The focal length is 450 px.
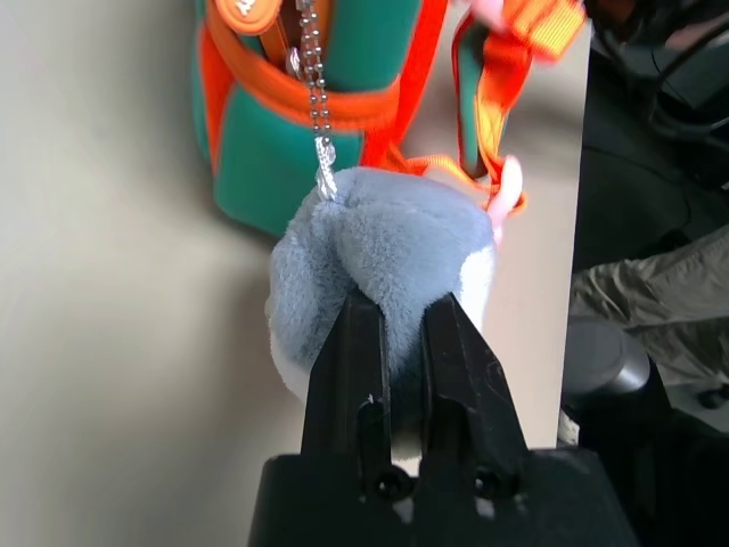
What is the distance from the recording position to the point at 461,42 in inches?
7.91

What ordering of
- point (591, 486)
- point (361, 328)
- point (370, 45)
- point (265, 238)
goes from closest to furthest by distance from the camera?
point (591, 486) → point (361, 328) → point (370, 45) → point (265, 238)

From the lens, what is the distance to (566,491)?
0.059m

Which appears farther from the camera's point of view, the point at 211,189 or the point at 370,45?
the point at 211,189

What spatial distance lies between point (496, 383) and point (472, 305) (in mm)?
35

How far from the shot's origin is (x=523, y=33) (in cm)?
18.2

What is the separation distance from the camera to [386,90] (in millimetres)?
157

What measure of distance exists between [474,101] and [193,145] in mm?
143

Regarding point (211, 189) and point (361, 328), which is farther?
point (211, 189)

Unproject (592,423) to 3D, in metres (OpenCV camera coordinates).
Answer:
(0.208, 0.135, 0.408)

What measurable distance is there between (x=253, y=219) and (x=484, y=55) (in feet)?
0.419

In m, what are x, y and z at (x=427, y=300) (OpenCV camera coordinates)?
(0.015, 0.006, 0.109)

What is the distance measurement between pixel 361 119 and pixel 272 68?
34 mm

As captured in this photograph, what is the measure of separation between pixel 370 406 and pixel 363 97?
11.4 centimetres

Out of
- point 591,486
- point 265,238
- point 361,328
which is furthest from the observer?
point 265,238

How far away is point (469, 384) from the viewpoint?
3.34 inches

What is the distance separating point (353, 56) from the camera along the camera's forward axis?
145 mm

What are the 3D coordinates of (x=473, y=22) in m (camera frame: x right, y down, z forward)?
(0.047, -0.112, 0.196)

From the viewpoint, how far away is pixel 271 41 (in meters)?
0.146

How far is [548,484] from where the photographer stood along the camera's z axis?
6.0 cm

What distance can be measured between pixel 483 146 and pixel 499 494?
174 millimetres

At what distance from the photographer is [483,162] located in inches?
8.20

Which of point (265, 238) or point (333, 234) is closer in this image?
point (333, 234)
